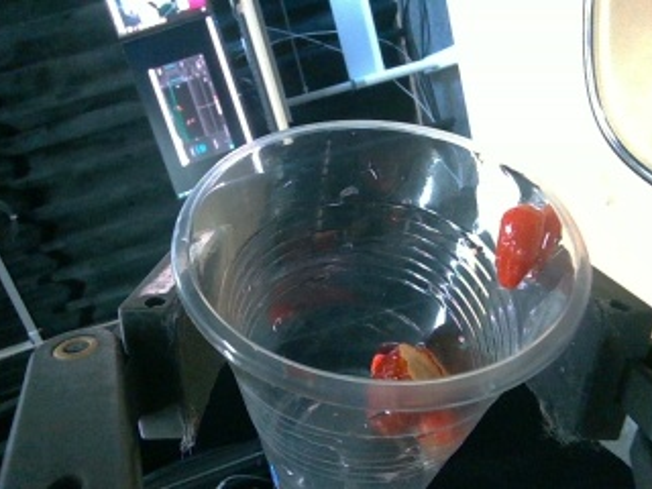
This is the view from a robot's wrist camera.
[request] Is it more than 3 m from the camera to point (19,204)? Write 1 for yes and 0 for no.
[reply] 0
[request] How far is point (530,64) to point (292,151) (m)?
[reply] Around 0.34 m.
[request] Estimate the real-world distance between point (327,56) and point (70,94). (in m)
[reply] Around 1.18 m.
[request] Does point (292,151) lie beyond 0.2 m of the camera? Write 1 for yes and 0 for no.
[reply] 0
[request] Out of point (94,147) and point (644,320), which is closer in?
[reply] Point (644,320).
[request] Are the camera and point (327,56) less than 0.8 m apart? Write 1 for yes and 0 for no.
[reply] 0
